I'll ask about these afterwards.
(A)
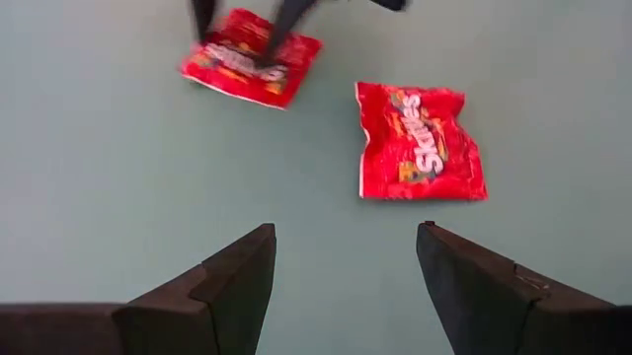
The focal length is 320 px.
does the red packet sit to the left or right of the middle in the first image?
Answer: left
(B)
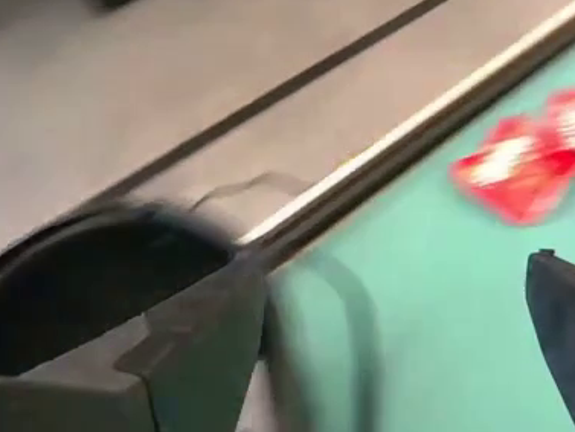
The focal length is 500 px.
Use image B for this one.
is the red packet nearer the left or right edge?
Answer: right
